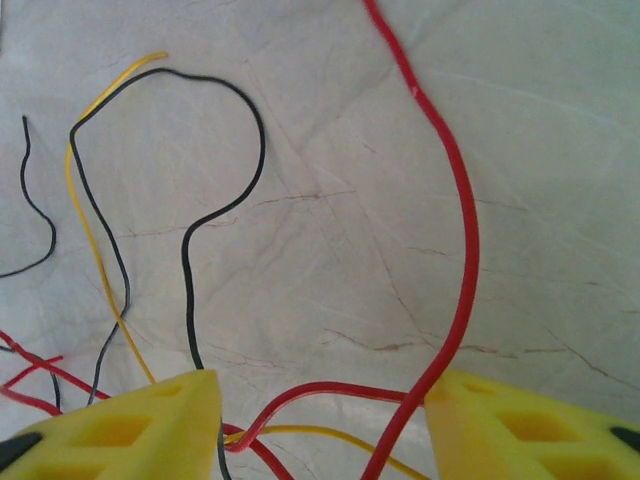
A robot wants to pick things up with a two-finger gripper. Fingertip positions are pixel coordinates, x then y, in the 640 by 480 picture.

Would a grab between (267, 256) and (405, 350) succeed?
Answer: No

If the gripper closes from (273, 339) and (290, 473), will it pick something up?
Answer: Yes

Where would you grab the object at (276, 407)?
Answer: [[264, 347], [306, 467]]

